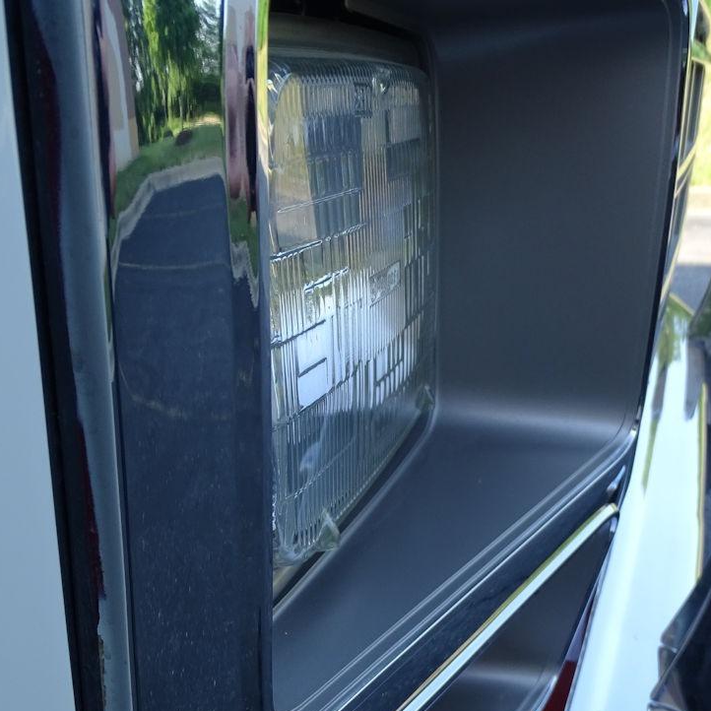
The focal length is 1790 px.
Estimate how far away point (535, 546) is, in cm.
57.9
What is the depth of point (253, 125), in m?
0.417
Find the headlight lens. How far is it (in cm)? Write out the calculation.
Pixel: (344, 283)
Opposite edges: (329, 548), (359, 59)
Size in the image = sqrt((359 - 329)^2 + (548 - 59)^2) = 490 px
Physical size: about 14.5 cm
Depth = focal length * physical size / size in the image = 1790 * 14.5 / 490 = 53.0 cm
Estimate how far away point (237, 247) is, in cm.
41.9
